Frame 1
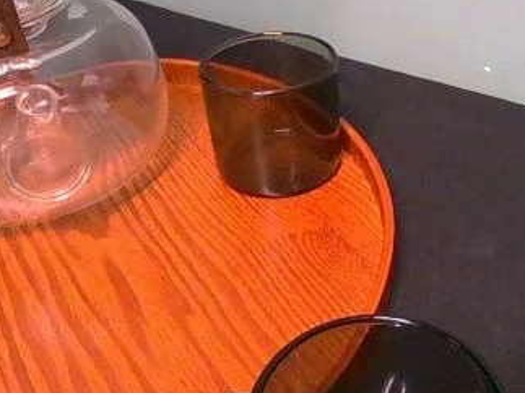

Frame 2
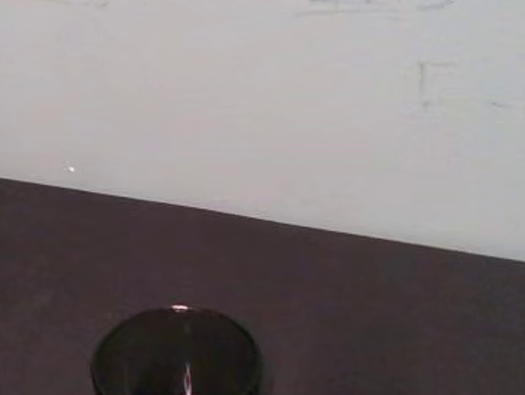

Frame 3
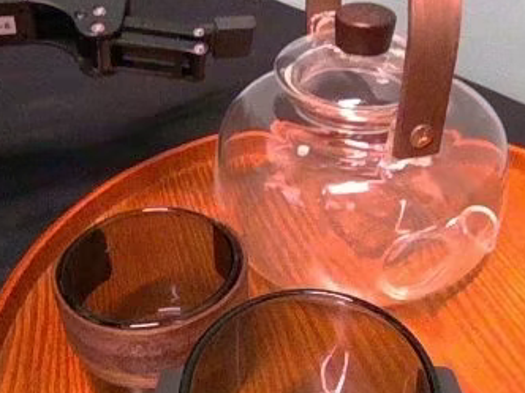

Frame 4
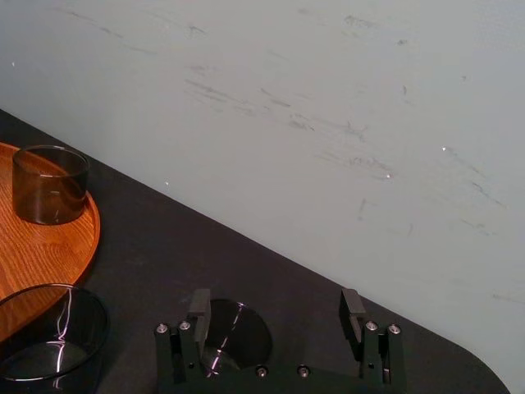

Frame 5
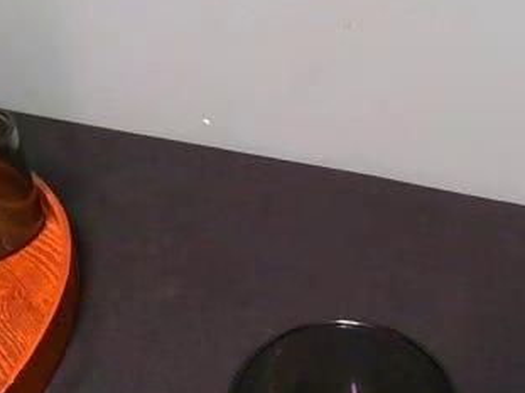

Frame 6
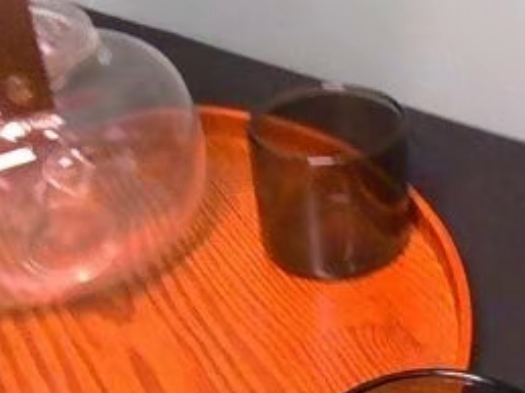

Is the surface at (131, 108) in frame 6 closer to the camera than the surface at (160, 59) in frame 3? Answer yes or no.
No
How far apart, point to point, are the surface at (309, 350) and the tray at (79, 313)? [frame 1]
12.6cm
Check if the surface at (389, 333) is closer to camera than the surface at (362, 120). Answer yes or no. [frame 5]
Yes
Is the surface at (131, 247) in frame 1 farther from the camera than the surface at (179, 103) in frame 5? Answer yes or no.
No
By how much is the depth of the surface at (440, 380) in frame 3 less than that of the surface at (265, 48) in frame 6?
39.1cm
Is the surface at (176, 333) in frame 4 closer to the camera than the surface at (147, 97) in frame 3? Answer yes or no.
Yes
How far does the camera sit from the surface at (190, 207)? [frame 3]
35.8cm
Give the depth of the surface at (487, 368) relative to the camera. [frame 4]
38.4cm
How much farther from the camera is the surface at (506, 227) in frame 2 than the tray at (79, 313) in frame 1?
12.4cm
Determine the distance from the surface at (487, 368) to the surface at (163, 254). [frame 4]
40.6cm
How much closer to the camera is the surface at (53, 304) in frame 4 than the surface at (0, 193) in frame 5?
12.1cm
